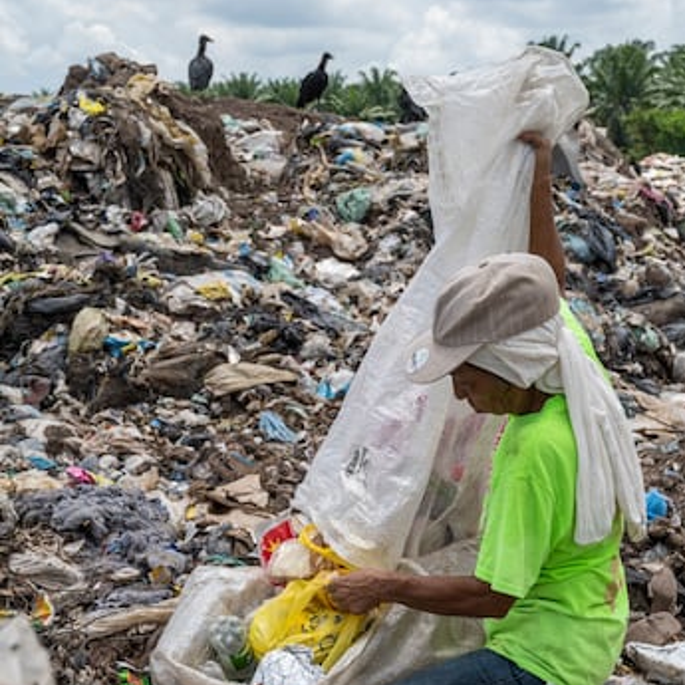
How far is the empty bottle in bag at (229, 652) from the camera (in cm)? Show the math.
Edge pixels: (225, 615), (238, 682)
Physical span ≈ 15.8 cm
Span in the image = √((238 − 225)² + (682 − 615)²) = 68 px
Focal length ≈ 1350 px
Depth = focal length × physical span ÷ span in the image = 1350 × 15.8 ÷ 68 = 313.7 cm
